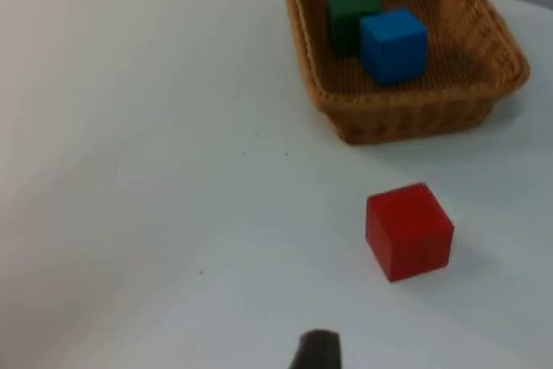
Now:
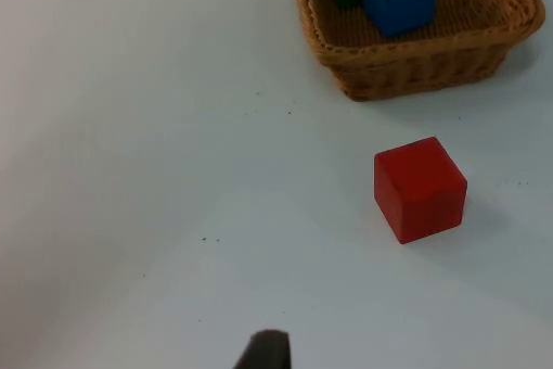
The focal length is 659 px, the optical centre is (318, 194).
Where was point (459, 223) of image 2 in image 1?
[446, 264]
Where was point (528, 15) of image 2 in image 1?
[514, 72]
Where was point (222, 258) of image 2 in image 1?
[218, 292]
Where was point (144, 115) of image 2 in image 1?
[147, 152]
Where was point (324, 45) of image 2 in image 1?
[321, 92]
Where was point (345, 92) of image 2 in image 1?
[340, 137]
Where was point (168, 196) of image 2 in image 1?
[168, 231]
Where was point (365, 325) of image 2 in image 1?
[354, 360]
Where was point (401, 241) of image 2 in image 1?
[390, 280]
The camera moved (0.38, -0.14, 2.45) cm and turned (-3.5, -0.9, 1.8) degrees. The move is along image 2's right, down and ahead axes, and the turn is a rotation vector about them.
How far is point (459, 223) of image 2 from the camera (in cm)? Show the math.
Match in image 1: (446, 264)
Lens distortion: small
With the camera's turn undone = (446, 264) rotated by (3.5, 0.9, -1.8) degrees = (458, 219)
Shift in y = 219 − 223 = -4 px, too small to triangulate
Depth by eye ≈ 48.3 cm
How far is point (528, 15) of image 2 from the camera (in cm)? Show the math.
Match in image 1: (514, 72)
Lens distortion: small
With the camera's turn undone = (514, 72) rotated by (3.5, 0.9, -1.8) degrees = (523, 23)
Shift in y = 23 − 15 = 8 px, too small to triangulate
Depth by eye ≈ 53.7 cm
